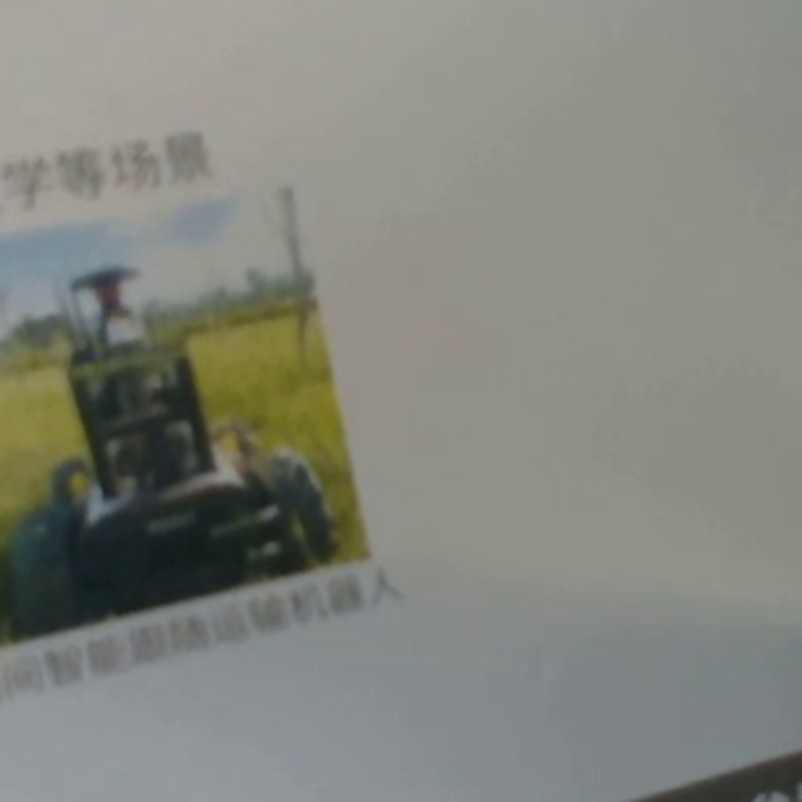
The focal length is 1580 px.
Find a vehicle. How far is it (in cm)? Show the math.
Pixel: (172, 514)
Edges: (97, 270), (178, 600)
Span in pixels = √((178 - 97)² + (600 - 270)²) = 340 px
Real span ≈ 2.6 cm
Distance = focal length × real span / span in pixels = 1580 × 2.6 / 340 = 12.1 cm
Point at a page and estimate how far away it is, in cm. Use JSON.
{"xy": [464, 369], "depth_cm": 12.5}
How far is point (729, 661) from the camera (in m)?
0.130
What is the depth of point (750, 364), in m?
0.131
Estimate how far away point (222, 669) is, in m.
0.122
